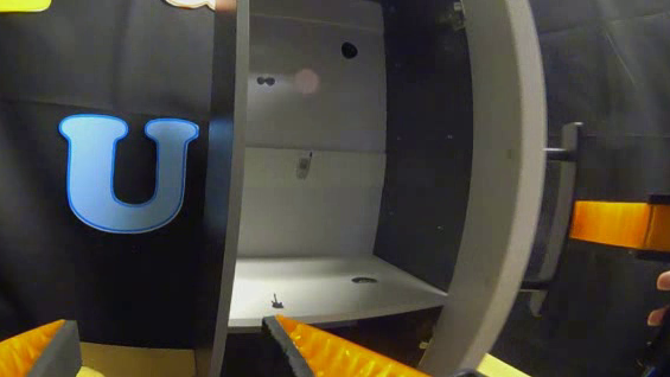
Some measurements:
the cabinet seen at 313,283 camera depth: 64 centimeters
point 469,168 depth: 58 centimeters
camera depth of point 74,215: 71 centimeters
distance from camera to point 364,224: 85 centimeters
